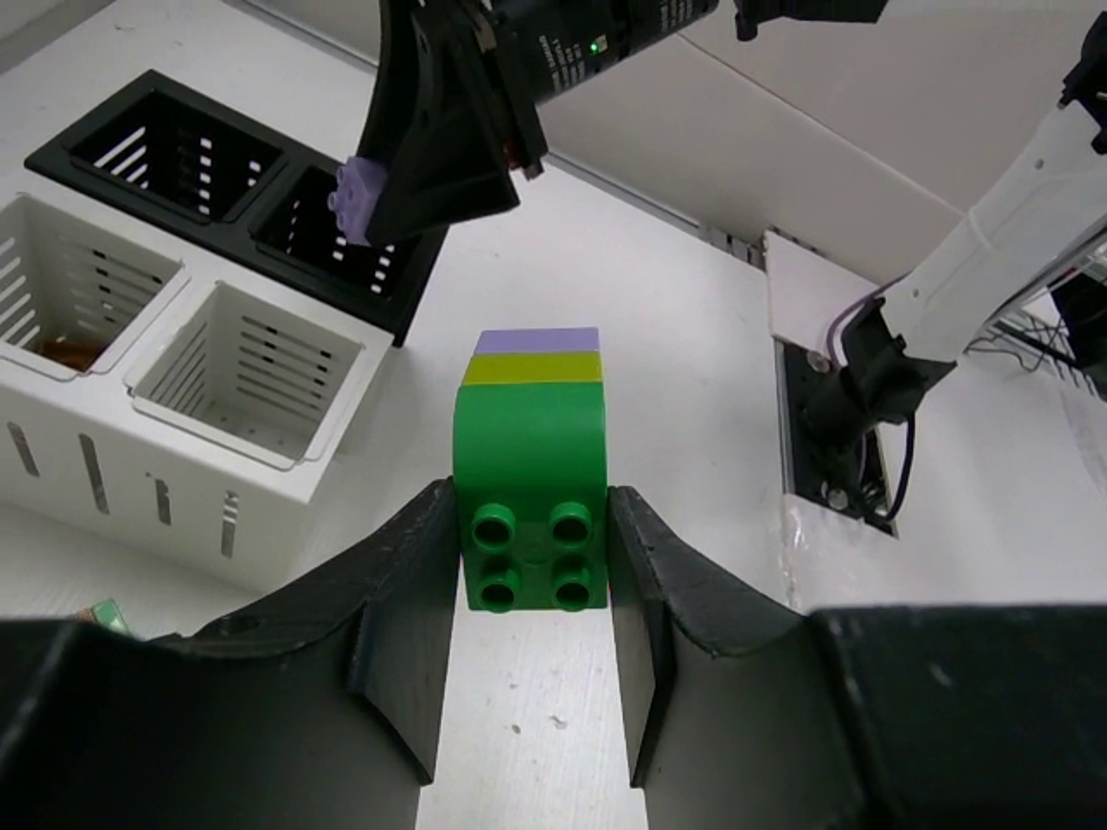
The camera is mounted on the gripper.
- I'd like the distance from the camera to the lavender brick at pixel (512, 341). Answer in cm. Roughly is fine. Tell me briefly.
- Estimated at 17 centimetres.
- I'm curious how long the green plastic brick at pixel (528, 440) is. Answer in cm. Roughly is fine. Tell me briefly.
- Roughly 5 centimetres at its longest.
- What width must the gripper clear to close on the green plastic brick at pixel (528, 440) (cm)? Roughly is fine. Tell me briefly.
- About 3 centimetres across.
